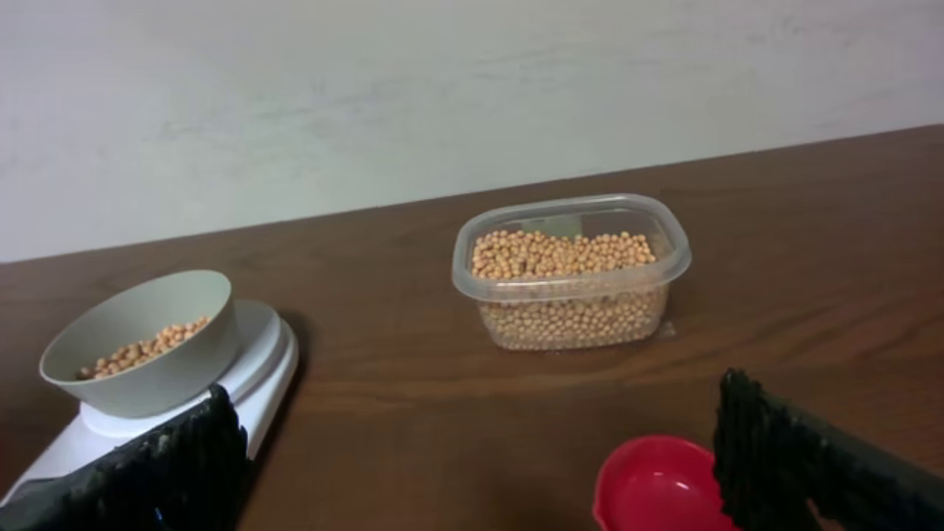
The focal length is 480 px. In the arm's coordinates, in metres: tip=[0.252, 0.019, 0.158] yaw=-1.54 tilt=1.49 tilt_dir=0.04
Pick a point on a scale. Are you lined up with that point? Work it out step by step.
Scale: pixel (257, 376)
Going straight down, the gripper lands: below the picture
Gap right in the picture: about -0.175 m
Gap up in the picture: about 0.189 m
Picture right, in the arm's axes = (cos(yaw), sin(yaw)) = (cos(-1.54), sin(-1.54)) = (0.031, -1.000)
Picture up, in the arm's axes = (-sin(yaw), cos(yaw)) = (1.000, 0.031)
Move = gap right * picture right + gap up * picture up = -0.175 * (0.031, -1.000) + 0.189 * (1.000, 0.031) = (0.184, 0.181) m
Goal = tip + move = (0.252, 0.019) + (0.184, 0.181) = (0.436, 0.200) m
Length of the move = sqrt(0.184^2 + 0.181^2) = 0.258 m
Lined up (within 0.02 m)? 0.258 >= 0.02, so no
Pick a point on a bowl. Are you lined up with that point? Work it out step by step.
Bowl: pixel (136, 393)
Going straight down, the gripper lands: below the picture
Gap right in the picture: about -0.222 m
Gap up in the picture: about 0.147 m
Picture right, in the arm's axes = (cos(yaw), sin(yaw)) = (cos(-1.54), sin(-1.54)) = (0.031, -1.000)
Picture up, in the arm's axes = (-sin(yaw), cos(yaw)) = (1.000, 0.031)
Move = gap right * picture right + gap up * picture up = -0.222 * (0.031, -1.000) + 0.147 * (1.000, 0.031) = (0.140, 0.227) m
Goal = tip + move = (0.252, 0.019) + (0.140, 0.227) = (0.392, 0.246) m
Length of the move = sqrt(0.140^2 + 0.227^2) = 0.267 m
Lined up (within 0.02 m)? 0.267 >= 0.02, so no
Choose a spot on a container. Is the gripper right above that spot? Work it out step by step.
Container: pixel (581, 310)
Going straight down, the gripper lands: below the picture
Gap right in the picture: about 0.055 m
Gap up in the picture: about 0.200 m
Picture right, in the arm's axes = (cos(yaw), sin(yaw)) = (cos(-1.54), sin(-1.54)) = (0.031, -1.000)
Picture up, in the arm's axes = (-sin(yaw), cos(yaw)) = (1.000, 0.031)
Move = gap right * picture right + gap up * picture up = 0.055 * (0.031, -1.000) + 0.200 * (1.000, 0.031) = (0.202, -0.049) m
Goal = tip + move = (0.252, 0.019) + (0.202, -0.049) = (0.454, -0.030) m
Length of the move = sqrt(0.202^2 + (-0.049)^2) = 0.208 m
Lined up (within 0.02 m)? 0.208 >= 0.02, so no
